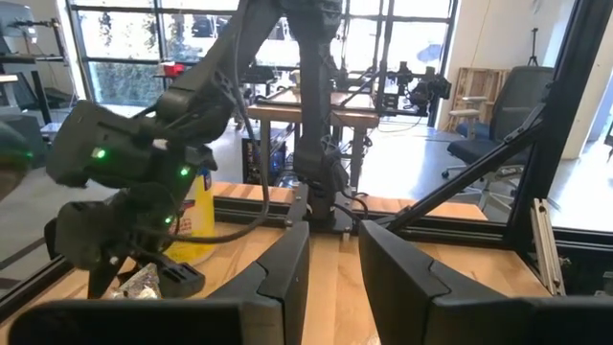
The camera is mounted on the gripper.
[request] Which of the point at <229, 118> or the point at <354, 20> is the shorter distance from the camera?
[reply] The point at <229, 118>
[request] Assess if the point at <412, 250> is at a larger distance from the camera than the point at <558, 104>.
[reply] No
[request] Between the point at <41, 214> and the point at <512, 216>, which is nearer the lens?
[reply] The point at <512, 216>
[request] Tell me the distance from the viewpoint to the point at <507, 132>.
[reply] About 2.451 m
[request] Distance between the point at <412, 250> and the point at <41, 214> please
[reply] About 2.922 m
